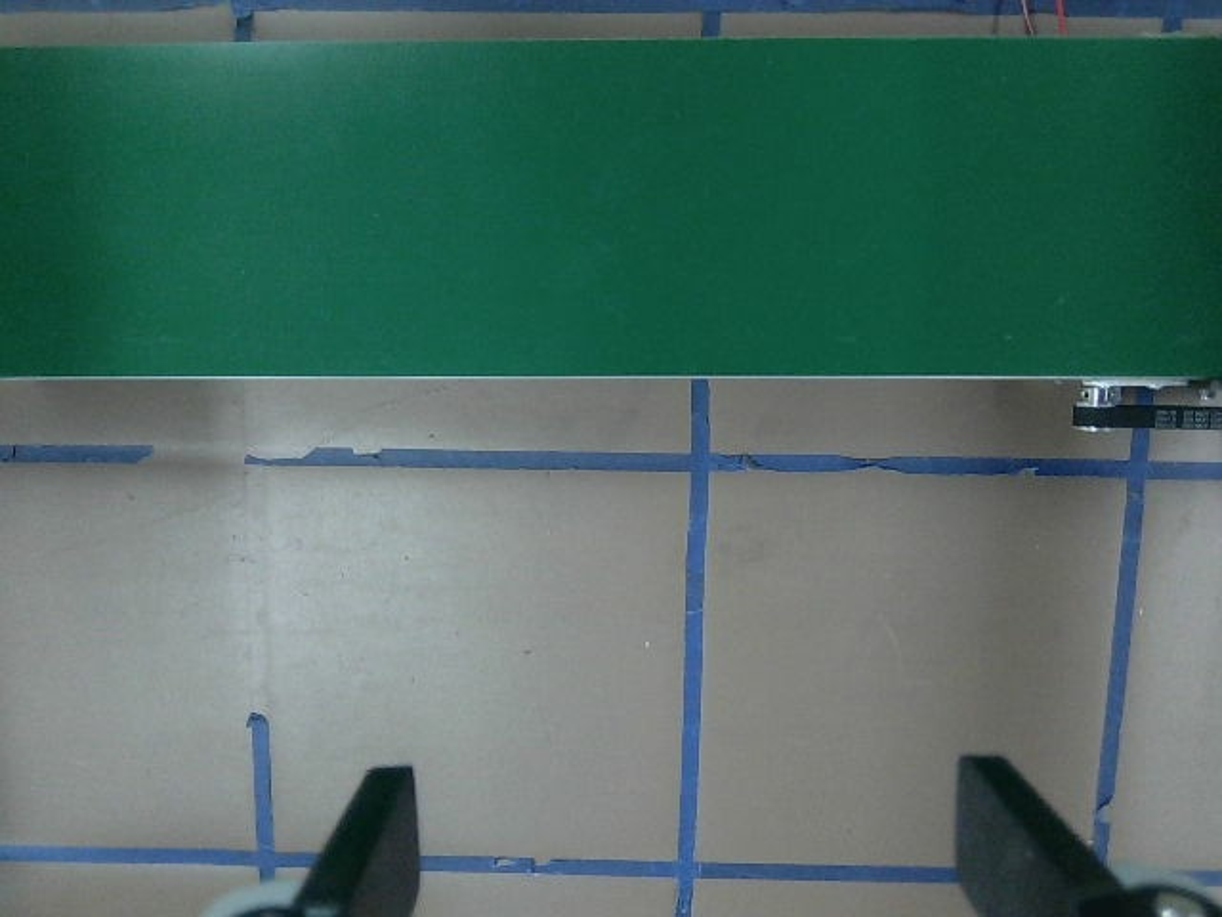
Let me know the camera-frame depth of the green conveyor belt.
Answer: 40.3 cm
